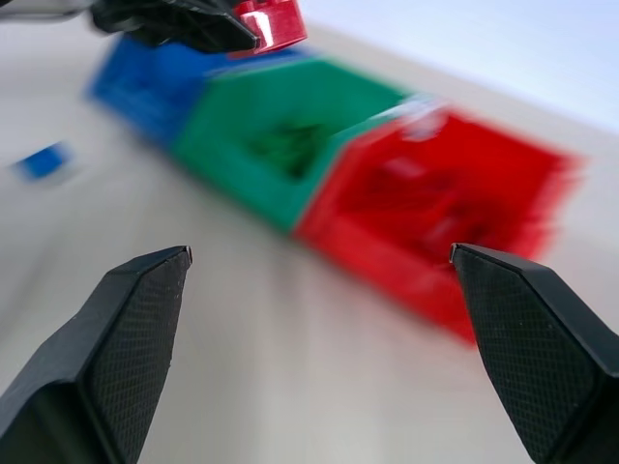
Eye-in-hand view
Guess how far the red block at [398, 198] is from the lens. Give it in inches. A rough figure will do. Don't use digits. ten inches
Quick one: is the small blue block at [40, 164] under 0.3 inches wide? no
